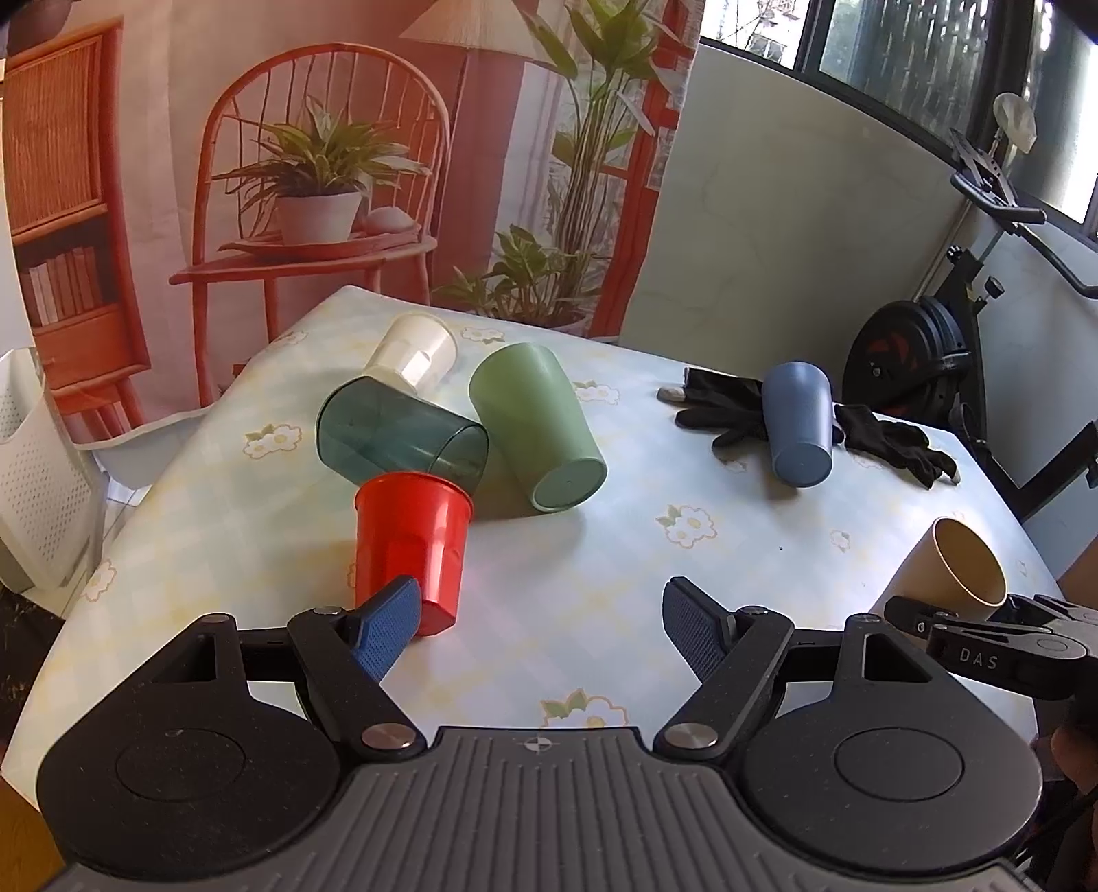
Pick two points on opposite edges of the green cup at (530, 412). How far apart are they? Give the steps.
Real span ≈ 11.7 cm
Edges: (501, 348), (573, 506)
Span in the image = √((573 − 501)² + (506 − 348)²) = 174 px
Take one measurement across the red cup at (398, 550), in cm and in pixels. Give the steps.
Real span ≈ 5.2 cm
Edges: (357, 544), (462, 560)
Span in the image = √((462 − 357)² + (560 − 544)²) = 106 px
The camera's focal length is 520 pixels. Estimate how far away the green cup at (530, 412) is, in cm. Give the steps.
Distance from the camera = focal length × real span ÷ span in the image = 520 × 11.7 ÷ 174 = 35.0 cm
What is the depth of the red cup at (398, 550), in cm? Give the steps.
Distance from the camera = focal length × real span ÷ span in the image = 520 × 5.2 ÷ 106 = 25.5 cm
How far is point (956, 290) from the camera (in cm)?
90.1
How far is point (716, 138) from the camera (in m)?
1.07
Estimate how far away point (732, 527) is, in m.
0.35
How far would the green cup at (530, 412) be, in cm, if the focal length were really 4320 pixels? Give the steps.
Distance from the camera = focal length × real span ÷ span in the image = 4320 × 11.7 ÷ 174 = 290.5 cm
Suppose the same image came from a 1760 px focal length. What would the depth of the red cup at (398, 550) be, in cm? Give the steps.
Distance from the camera = focal length × real span ÷ span in the image = 1760 × 5.2 ÷ 106 = 86.3 cm
